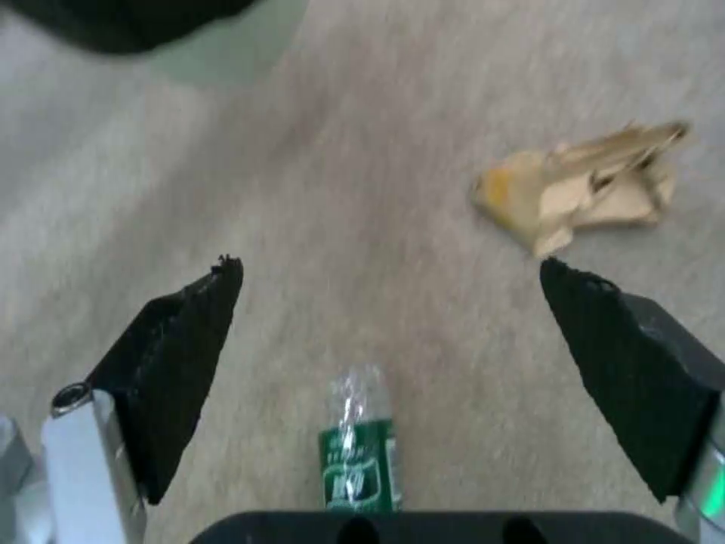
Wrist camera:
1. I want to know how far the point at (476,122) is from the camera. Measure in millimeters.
433 millimeters
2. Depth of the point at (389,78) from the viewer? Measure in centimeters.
47.2 centimeters
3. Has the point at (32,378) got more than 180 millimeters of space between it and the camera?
Yes
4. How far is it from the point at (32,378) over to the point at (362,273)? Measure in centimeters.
33.9 centimeters
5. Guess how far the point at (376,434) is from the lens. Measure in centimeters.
26.4 centimeters
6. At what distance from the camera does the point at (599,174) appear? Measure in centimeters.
35.5 centimeters
